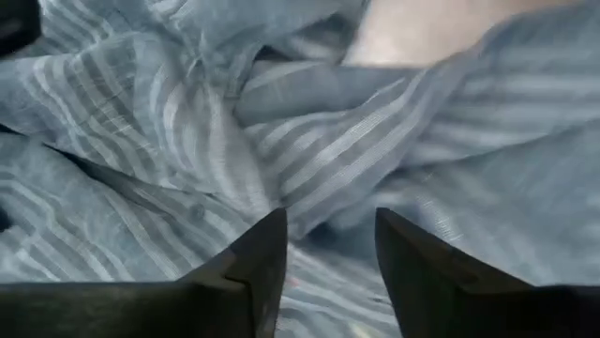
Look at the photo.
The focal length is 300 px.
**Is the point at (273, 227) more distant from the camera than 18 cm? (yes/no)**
No.

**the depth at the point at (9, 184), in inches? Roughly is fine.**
11 in.

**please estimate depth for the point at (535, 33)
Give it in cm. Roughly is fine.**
20 cm.

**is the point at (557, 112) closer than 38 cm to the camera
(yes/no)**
Yes.

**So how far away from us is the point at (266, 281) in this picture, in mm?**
81 mm.

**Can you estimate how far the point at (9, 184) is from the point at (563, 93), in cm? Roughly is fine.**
46 cm.

